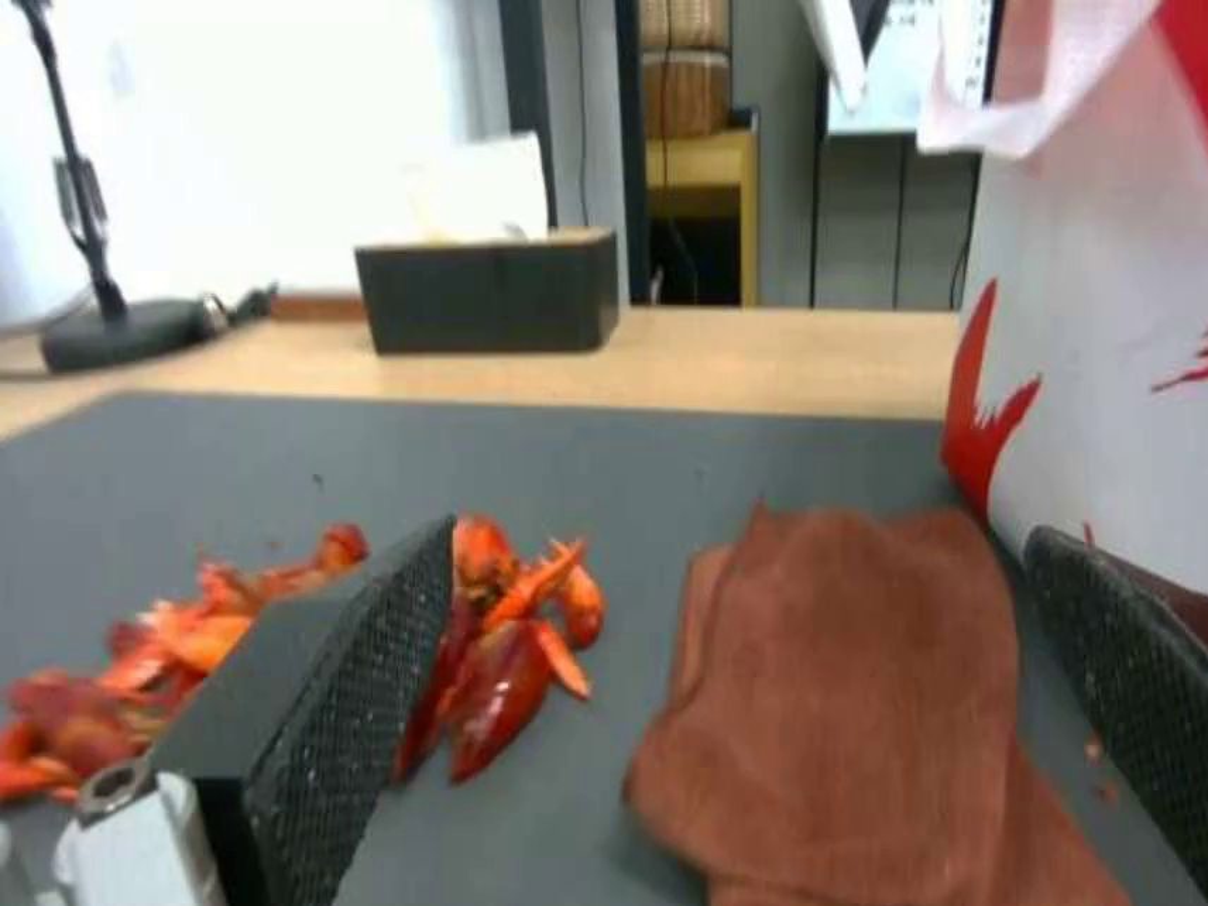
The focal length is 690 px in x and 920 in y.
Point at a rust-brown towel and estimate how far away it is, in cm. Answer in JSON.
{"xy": [830, 759], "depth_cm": 22.4}
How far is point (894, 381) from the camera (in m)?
0.567
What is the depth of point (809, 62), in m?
2.419
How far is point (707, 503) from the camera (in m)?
0.410
